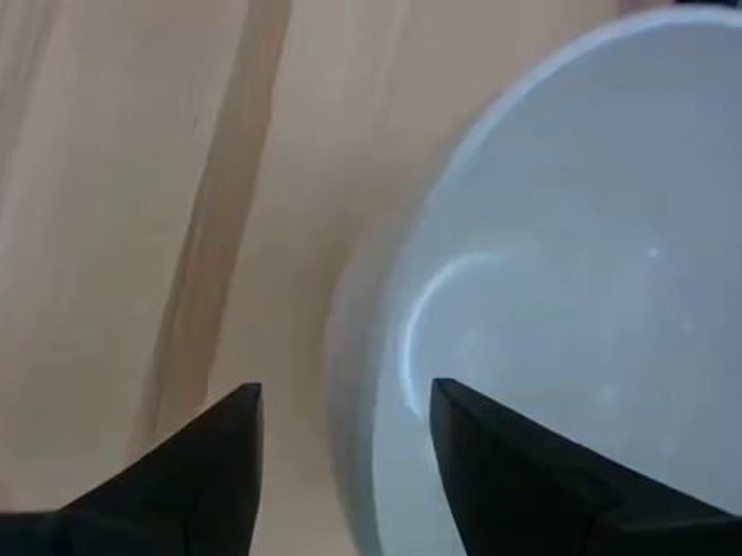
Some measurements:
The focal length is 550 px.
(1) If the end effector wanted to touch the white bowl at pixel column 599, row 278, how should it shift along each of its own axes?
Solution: Right by 7.7 centimeters, then up by 1.1 centimeters, then forward by 5.3 centimeters.
